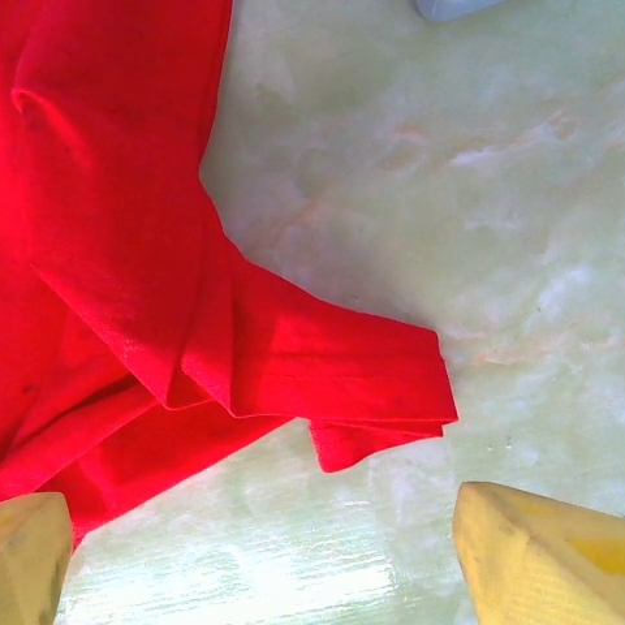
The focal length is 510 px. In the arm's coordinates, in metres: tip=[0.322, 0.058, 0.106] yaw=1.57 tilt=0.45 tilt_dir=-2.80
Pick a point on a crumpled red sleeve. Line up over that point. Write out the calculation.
Crumpled red sleeve: pixel (353, 378)
Where the gripper would land: (295, 425)
Gap right in the picture ≈ 0.019 m
Gap up in the picture ≈ 0.014 m
Picture right, in the arm's axes = (cos(yaw), sin(yaw)) = (cos(1.57), sin(1.57)) = (0.001, 1.000)
Picture up, in the arm's axes = (-sin(yaw), cos(yaw)) = (-1.000, 0.001)
Move = gap right × picture right + gap up × picture up = 0.019 × (0.001, 1.000) + 0.014 × (-1.000, 0.001) = (-0.014, 0.019) m
New position = tip + move = (0.322, 0.058) + (-0.014, 0.019) = (0.308, 0.077) m
Distance to move = √((-0.014)² + 0.019²) = 0.024 m
Already lined up (within 0.02 m)? 0.024 ≥ 0.02, so no
